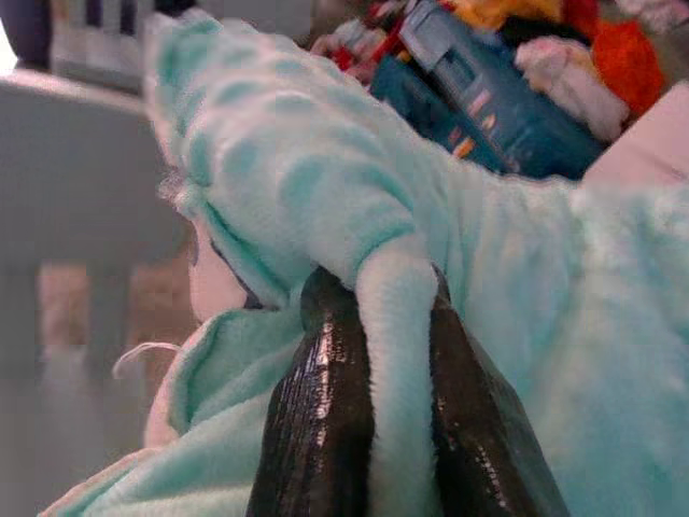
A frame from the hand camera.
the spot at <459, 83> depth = 0.90 meters
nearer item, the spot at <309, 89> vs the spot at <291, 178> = the spot at <291, 178>
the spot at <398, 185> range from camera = 0.09 meters
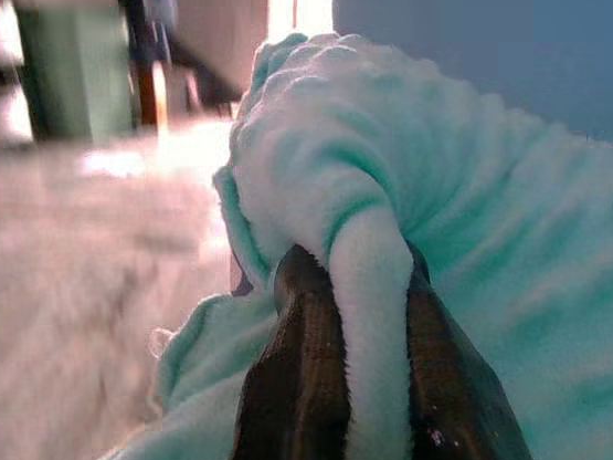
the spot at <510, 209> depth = 0.12 meters
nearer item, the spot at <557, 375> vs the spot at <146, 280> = the spot at <557, 375>
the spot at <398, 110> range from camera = 0.12 meters
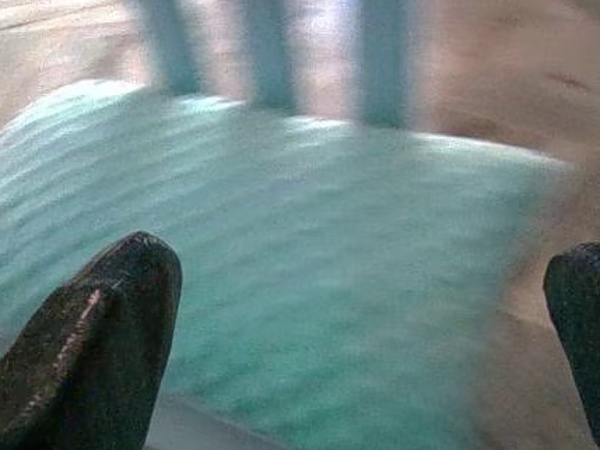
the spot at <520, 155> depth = 0.42 meters
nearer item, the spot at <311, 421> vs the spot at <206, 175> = the spot at <311, 421>
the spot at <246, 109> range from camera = 0.47 meters
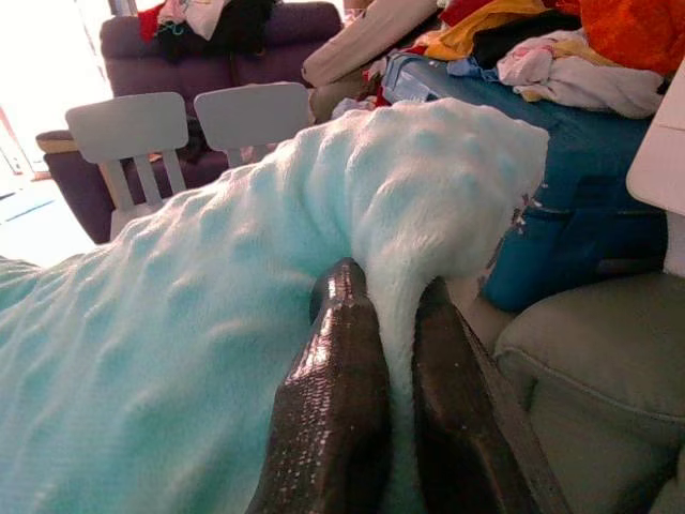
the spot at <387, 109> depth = 0.13 meters
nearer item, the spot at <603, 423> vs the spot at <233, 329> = the spot at <233, 329>
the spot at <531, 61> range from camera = 0.68 meters
